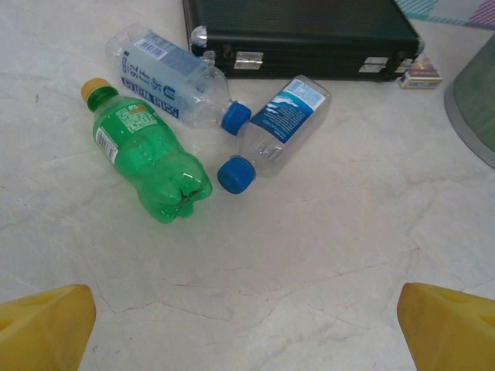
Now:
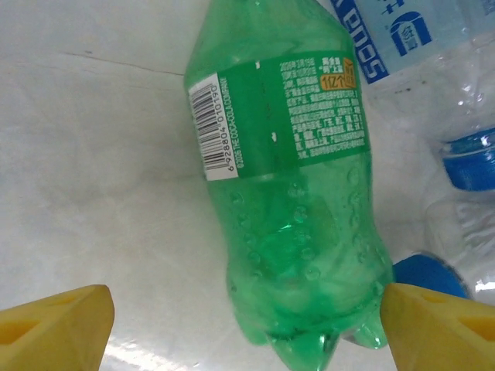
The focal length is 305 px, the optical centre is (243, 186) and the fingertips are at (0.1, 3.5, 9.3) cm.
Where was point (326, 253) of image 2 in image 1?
[156, 154]
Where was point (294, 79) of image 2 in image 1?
[121, 114]
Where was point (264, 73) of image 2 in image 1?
[111, 118]
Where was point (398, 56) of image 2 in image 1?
[172, 100]
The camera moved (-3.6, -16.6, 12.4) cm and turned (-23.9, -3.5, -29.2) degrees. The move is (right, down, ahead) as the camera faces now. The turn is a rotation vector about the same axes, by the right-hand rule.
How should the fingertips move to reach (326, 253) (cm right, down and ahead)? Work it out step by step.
Same point in image 1: (156, 154)
Lens distortion: small
Without the rotation = (156, 154) rotated by (23.9, 3.5, 29.2) degrees = (228, -25)
Shift in y = -25 - 253 = -278 px
Pixels from centre = -25 - 186 = -211 px
Depth = (focal length · move down - pixels from centre · move ahead) / shift = (305 · (-16.6) - (-211) · 12.4) / (-278) = (-5063 - (-2616.4)) / (-278) = -2446.6 / (-278) = 8.8 cm
Right of the camera = (x - centre x) · depth / focal length = (326 - 243) · 8.8 / 305 = 2.4 cm
Down from the camera = (y - centre y) · depth / focal length = (253 - 186) · 8.8 / 305 = 1.9 cm
From the fingertips = (right, down, depth) - fingertips = (2.4, 1.9, 8.8) - (0.1, 3.5, 9.3) = (2.3, -1.6, -0.5) cm
Between the fingers? maybe
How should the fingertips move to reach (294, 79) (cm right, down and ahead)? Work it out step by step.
Same point in image 1: (121, 114)
Lens distortion: small
Without the rotation = (121, 114) rotated by (23.9, 3.5, 29.2) degrees = (212, -101)
Shift in y = -101 - 79 = -180 px
Pixels from centre = -101 - 186 = -287 px
Depth = (focal length · move down - pixels from centre · move ahead) / shift = (305 · (-16.6) - (-287) · 12.4) / (-180) = (-5063 - (-3558.8)) / (-180) = -1504.2 / (-180) = 8.4 cm
Right of the camera = (x - centre x) · depth / focal length = (294 - 243) · 8.4 / 305 = 1.4 cm
Down from the camera = (y - centre y) · depth / focal length = (79 - 186) · 8.4 / 305 = -2.9 cm
From the fingertips = (right, down, depth) - fingertips = (1.4, -2.9, 8.4) - (0.1, 3.5, 9.3) = (1.3, -6.4, -0.9) cm
Between the fingers? no
